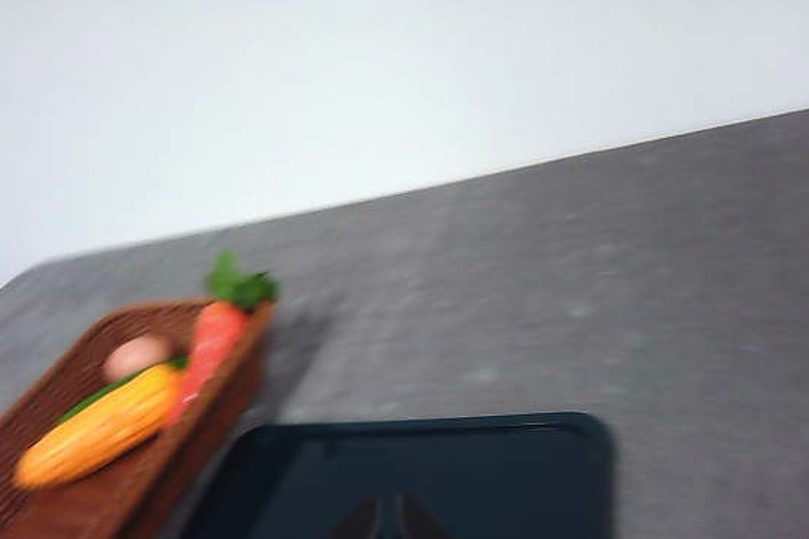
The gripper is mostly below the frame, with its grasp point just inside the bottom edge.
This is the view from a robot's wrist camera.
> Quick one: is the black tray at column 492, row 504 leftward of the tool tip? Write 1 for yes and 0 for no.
0
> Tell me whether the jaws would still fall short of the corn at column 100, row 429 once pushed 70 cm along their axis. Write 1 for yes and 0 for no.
0
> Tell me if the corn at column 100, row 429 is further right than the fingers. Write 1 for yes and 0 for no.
0
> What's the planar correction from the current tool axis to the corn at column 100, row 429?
20.9 cm left, then 16.0 cm down
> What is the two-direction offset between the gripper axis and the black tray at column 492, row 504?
6.0 cm right, then 14.3 cm down
